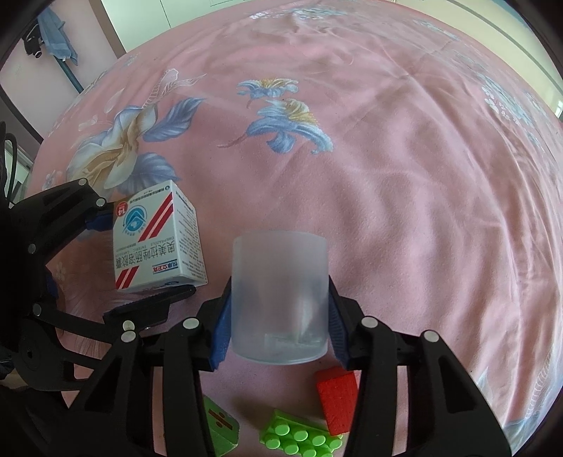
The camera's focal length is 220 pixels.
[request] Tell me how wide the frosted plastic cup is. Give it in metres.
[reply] 0.043
